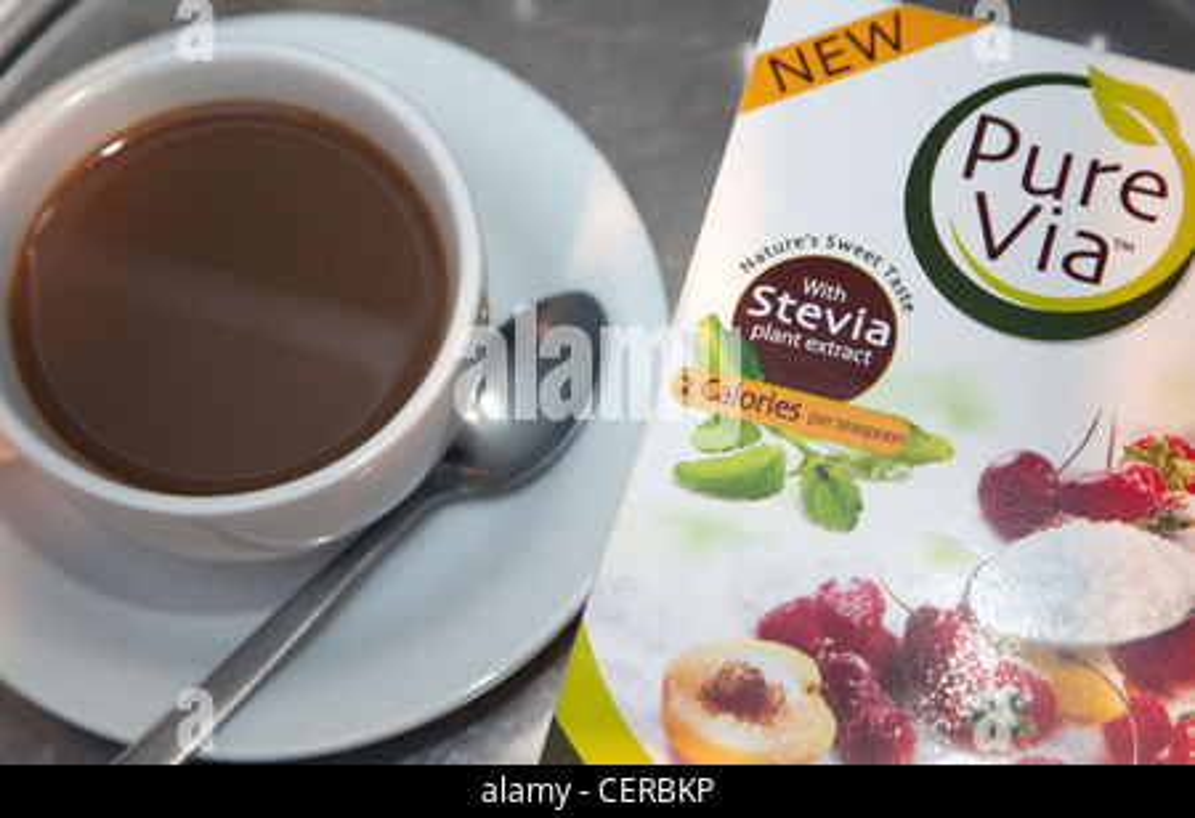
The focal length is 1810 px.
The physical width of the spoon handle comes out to 7mm.
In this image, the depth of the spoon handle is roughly 326mm.
